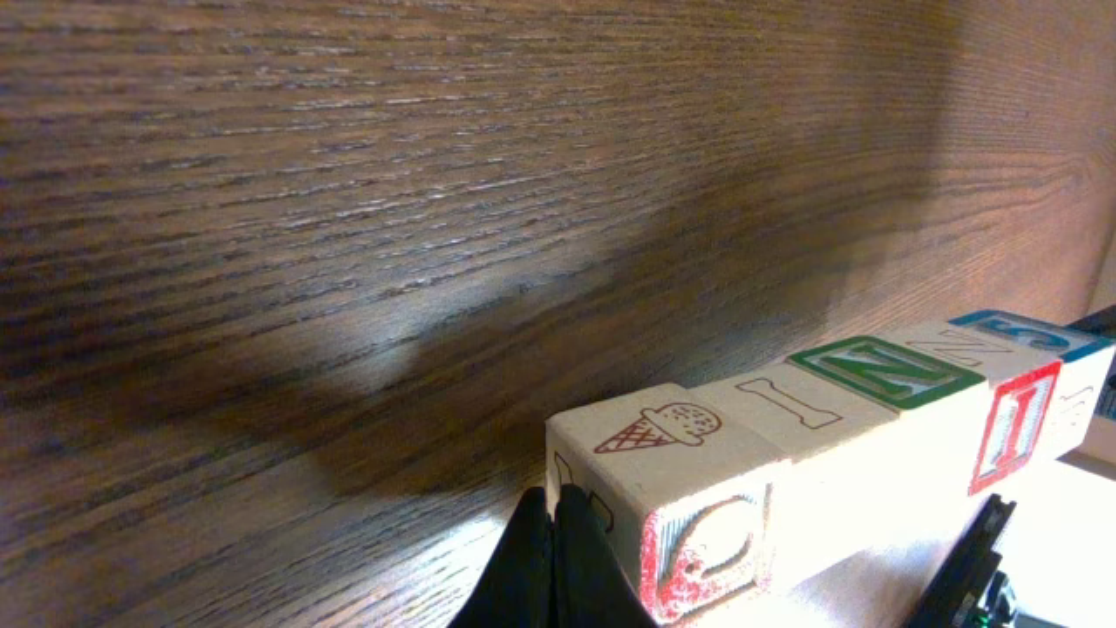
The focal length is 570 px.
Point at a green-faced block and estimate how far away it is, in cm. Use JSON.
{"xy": [893, 374], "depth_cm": 12.1}
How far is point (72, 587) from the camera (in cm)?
6.1
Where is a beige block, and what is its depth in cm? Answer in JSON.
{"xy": [675, 471], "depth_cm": 8.6}
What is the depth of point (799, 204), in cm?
14.5
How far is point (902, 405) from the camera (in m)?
0.107
